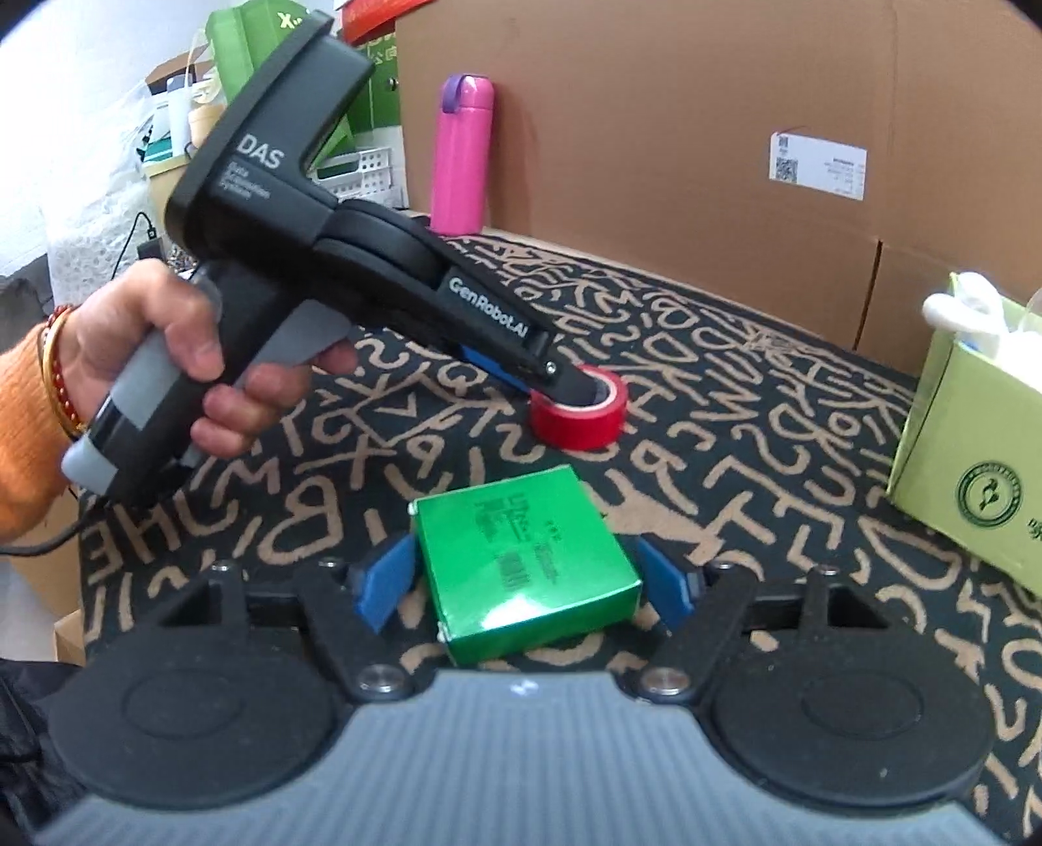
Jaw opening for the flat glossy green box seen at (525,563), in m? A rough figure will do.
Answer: 0.05
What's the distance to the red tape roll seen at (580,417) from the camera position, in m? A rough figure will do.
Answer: 0.21
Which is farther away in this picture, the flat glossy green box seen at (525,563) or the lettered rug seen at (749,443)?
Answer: lettered rug
